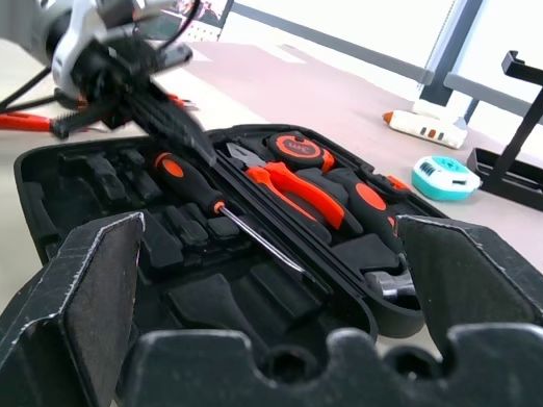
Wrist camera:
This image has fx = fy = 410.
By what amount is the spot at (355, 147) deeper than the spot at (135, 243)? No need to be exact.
422 millimeters
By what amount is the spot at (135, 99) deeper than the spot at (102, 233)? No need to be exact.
221 millimeters
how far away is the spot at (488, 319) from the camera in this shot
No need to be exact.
70 millimeters
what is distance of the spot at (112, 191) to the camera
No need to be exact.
277 millimeters
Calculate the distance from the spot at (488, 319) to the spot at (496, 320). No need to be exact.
2 millimeters
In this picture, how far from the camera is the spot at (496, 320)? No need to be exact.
68 millimeters
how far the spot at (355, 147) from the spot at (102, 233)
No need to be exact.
468 millimeters
